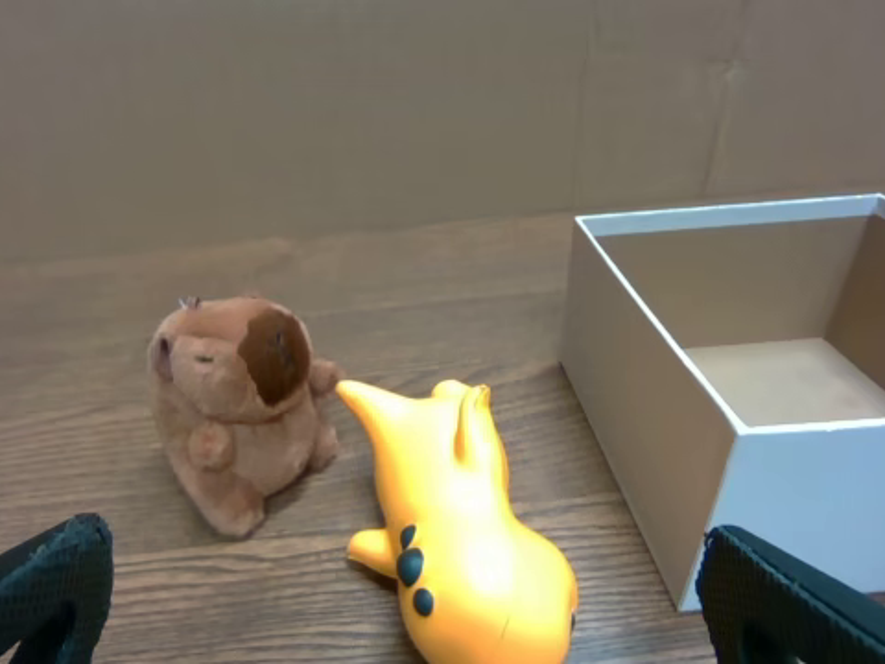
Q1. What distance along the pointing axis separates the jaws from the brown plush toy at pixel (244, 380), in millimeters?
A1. roughly 152 mm

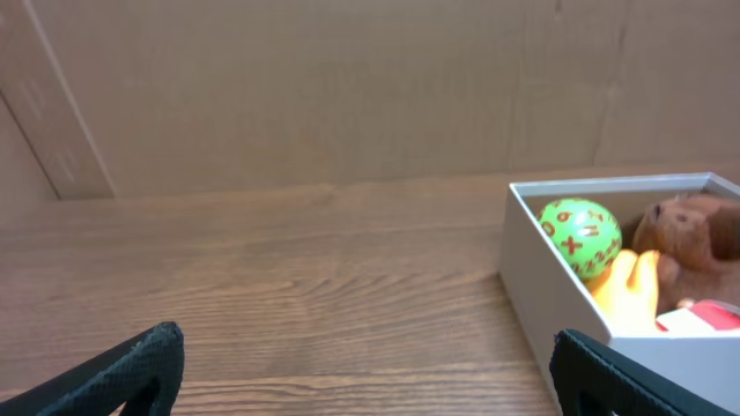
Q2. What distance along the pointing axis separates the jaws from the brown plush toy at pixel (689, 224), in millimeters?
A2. roughly 176 mm

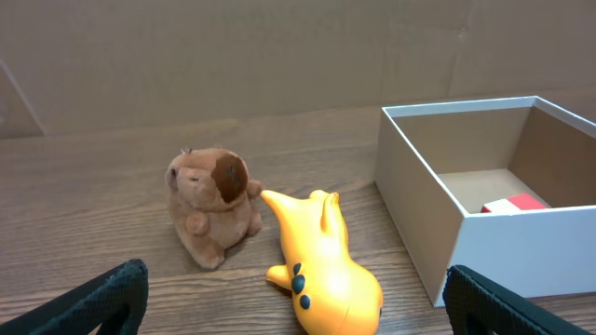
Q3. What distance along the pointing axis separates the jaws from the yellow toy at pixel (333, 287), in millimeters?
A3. roughly 75 mm

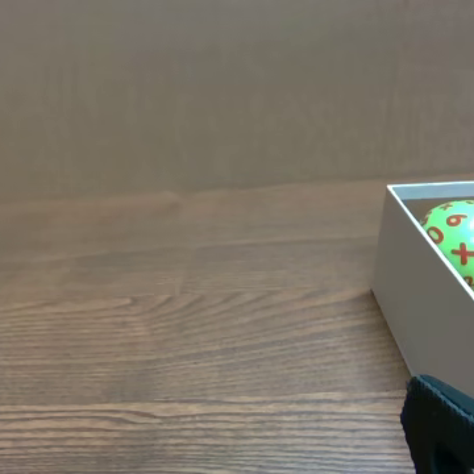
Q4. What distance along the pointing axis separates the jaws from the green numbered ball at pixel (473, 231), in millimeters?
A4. roughly 170 mm

